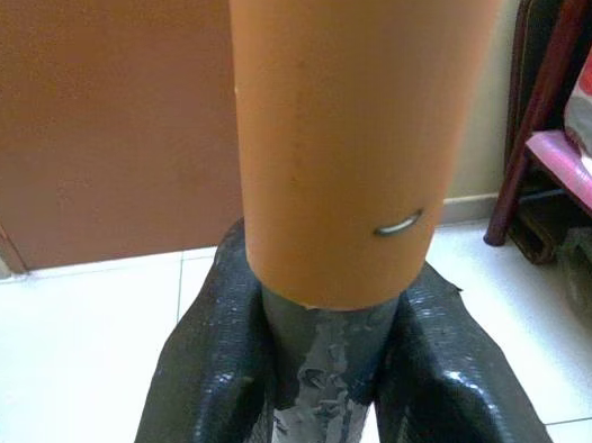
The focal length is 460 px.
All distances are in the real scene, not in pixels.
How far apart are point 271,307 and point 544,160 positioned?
1.01 meters

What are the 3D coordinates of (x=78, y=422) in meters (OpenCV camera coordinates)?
(-0.416, 0.384, 0.854)

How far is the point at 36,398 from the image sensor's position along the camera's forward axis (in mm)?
894

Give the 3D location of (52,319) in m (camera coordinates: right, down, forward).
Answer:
(-0.569, 0.230, 1.043)

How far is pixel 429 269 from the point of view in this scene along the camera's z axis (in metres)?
0.07

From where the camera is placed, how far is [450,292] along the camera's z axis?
0.07 meters

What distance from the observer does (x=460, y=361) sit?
61mm

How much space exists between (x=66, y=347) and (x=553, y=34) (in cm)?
118.4

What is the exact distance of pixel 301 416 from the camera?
0.08m

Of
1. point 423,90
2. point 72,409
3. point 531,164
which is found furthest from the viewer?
point 531,164

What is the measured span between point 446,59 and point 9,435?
1.05 metres

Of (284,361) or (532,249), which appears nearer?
(284,361)

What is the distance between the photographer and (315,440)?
82 mm

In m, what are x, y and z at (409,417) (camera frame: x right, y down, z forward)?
(0.016, 0.027, 0.064)

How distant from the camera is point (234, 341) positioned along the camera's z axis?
0.202ft

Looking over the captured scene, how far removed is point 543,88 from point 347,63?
104.6 cm

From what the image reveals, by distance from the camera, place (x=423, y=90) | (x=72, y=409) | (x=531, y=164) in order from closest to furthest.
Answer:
(x=423, y=90) → (x=72, y=409) → (x=531, y=164)

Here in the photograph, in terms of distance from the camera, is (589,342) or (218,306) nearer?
(218,306)

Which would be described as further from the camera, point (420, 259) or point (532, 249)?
point (532, 249)

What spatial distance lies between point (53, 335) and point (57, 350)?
0.05m

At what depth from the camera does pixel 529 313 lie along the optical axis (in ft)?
3.35

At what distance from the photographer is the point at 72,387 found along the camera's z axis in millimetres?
909

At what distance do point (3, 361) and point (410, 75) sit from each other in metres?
1.16
